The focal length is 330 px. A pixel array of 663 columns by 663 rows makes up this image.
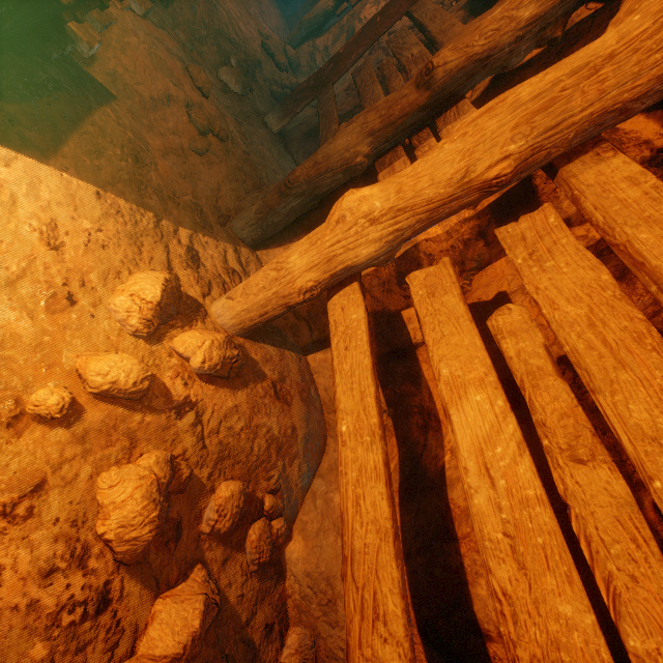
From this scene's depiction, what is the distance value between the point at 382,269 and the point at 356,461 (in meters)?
1.70

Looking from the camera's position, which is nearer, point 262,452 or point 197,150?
point 262,452

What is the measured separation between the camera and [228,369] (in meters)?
2.05

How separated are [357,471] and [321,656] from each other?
1.28m

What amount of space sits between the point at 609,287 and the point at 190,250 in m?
2.51

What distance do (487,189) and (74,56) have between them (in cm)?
299

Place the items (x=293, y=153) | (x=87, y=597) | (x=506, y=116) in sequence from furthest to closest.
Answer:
(x=293, y=153) > (x=506, y=116) > (x=87, y=597)

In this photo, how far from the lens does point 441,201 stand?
1679 millimetres

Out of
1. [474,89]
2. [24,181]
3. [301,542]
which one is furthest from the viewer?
[474,89]

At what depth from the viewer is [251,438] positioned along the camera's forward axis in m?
2.14

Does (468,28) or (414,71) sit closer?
(468,28)

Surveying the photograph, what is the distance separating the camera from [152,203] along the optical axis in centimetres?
235

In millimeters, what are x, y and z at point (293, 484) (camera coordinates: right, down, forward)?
(-263, 1064, 2309)

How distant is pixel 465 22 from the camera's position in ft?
12.1

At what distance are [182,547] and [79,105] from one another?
2.64m

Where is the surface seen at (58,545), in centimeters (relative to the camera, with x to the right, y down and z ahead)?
(-102, 80, 124)

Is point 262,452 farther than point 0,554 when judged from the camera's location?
Yes

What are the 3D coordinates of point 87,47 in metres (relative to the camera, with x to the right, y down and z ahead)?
(-1.68, -1.96, 2.29)

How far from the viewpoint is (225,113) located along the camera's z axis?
3.69 m

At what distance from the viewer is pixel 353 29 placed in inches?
251

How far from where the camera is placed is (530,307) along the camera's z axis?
1929 mm

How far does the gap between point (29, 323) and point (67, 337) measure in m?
0.15

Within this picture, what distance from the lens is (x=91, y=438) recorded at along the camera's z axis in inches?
59.2
